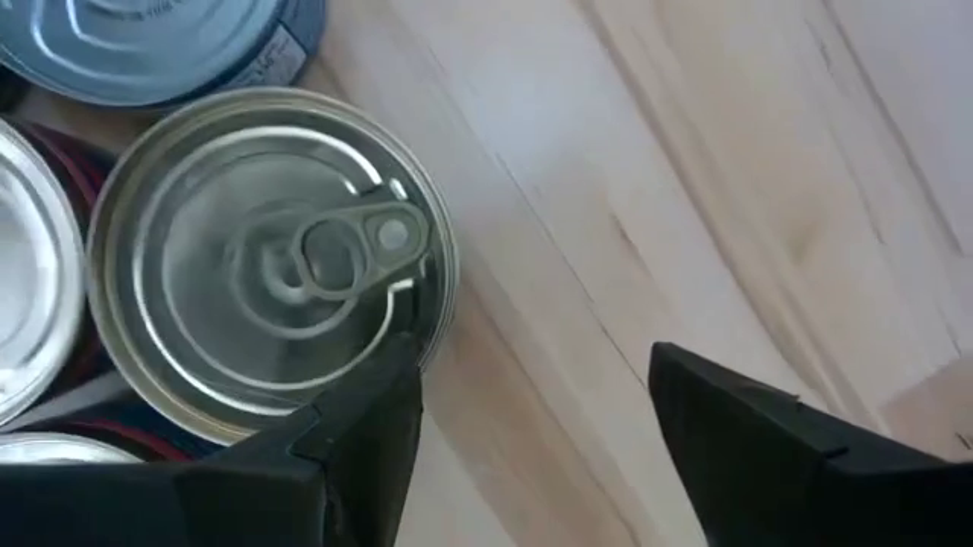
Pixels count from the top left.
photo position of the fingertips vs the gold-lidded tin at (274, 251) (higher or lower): lower
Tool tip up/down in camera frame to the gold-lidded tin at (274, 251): up
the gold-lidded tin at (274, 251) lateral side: left
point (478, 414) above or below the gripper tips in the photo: below
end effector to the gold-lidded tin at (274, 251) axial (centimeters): 1.7
